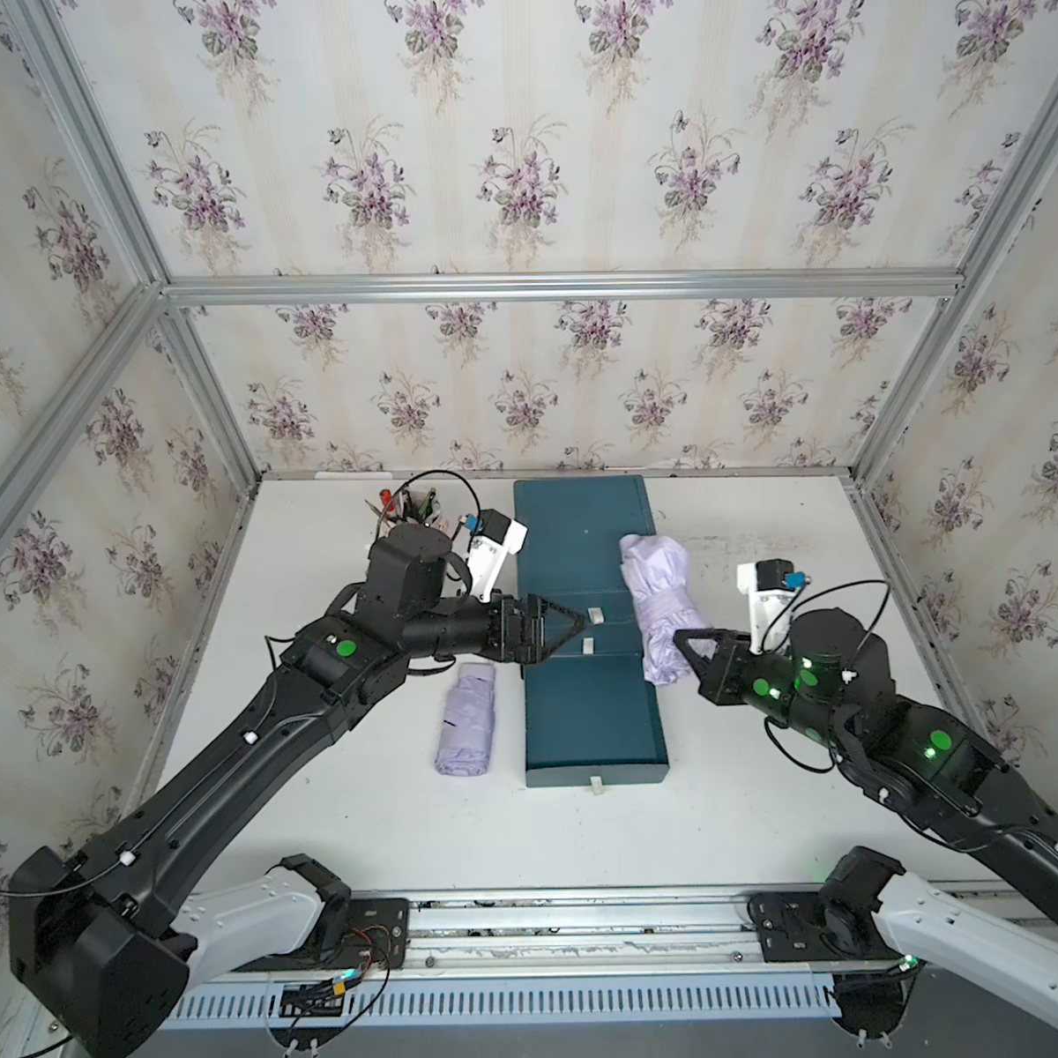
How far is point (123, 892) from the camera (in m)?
0.39
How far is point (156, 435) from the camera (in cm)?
98.9
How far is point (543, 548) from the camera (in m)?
0.83
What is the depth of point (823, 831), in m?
0.83
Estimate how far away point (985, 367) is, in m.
0.97
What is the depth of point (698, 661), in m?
0.67
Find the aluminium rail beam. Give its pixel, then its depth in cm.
(645, 934), 76.1 cm
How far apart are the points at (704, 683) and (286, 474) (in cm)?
94.2
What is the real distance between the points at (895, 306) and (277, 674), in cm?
104.4
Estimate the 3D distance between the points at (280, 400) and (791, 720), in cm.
97.0
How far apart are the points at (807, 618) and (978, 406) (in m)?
0.69
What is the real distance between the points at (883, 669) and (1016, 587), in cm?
58.3
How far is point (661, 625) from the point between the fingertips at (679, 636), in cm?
2.3
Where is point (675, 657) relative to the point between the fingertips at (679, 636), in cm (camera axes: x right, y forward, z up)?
-0.8, -2.1, -1.9
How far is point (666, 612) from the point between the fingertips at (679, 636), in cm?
3.0
